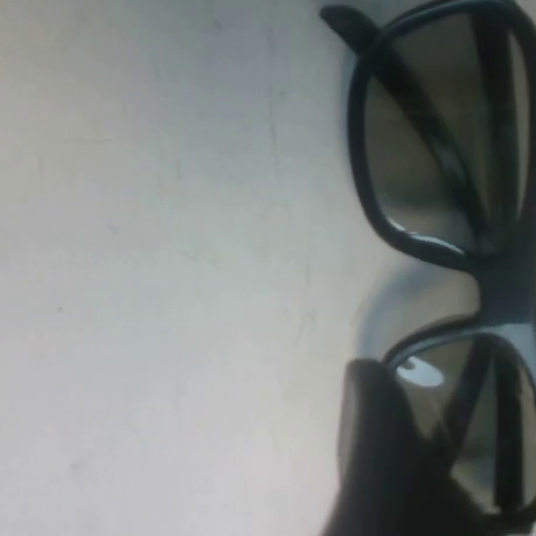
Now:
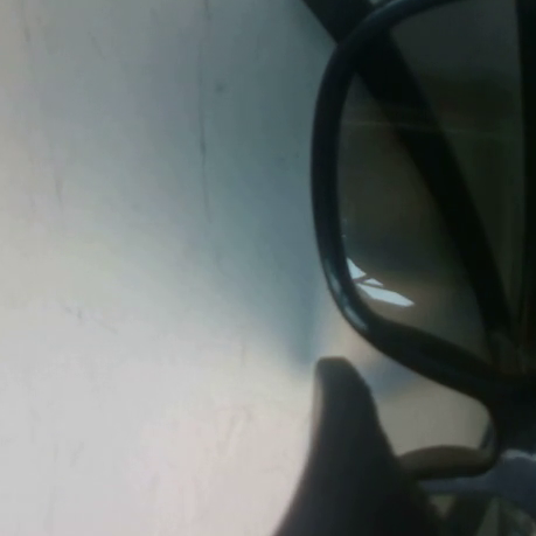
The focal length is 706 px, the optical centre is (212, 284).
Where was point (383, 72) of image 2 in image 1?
[391, 86]
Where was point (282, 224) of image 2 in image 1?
[333, 194]
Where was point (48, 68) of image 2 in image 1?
[173, 107]
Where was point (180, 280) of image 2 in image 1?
[267, 239]
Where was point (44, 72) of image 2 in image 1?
[171, 110]
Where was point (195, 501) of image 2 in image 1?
[290, 397]
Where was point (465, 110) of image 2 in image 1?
[447, 104]
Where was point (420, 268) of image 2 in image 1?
[430, 212]
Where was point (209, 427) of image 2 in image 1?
[295, 342]
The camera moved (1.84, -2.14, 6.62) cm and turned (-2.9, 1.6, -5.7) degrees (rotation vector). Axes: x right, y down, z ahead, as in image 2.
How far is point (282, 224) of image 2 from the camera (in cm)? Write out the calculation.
Same point in image 1: (333, 194)
Lens distortion: small
Corrected for the turn = (333, 194) rotated by (2.9, -1.6, 5.7) degrees = (324, 170)
Parallax in y = 170 − 224 = -54 px
Pixels from centre = 170 − 284 = -114 px
Depth = (focal length × move down − pixels from centre × move ahead) ÷ parallax = (706 × (-2.14) − (-114) × 6.62) ÷ (-54) = (-1510.84 − (-754.68)) ÷ (-54) = -756.16 ÷ (-54) = 14.0 cm
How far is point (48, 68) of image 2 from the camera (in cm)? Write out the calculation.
Same point in image 1: (173, 107)
Lens distortion: small
Corrected for the turn = (173, 107) rotated by (2.9, -1.6, 5.7) degrees = (172, 64)
Parallax in x = 172 − 48 = 124 px
Pixels from centre = 172 − 212 = -40 px
Depth = (focal length × move right − pixels from centre × move ahead) ÷ parallax = (706 × 1.84 − (-40) × 6.62) ÷ 124 = (1299.04 − (-264.8)) ÷ 124 = 1563.84 ÷ 124 = 12.6 cm
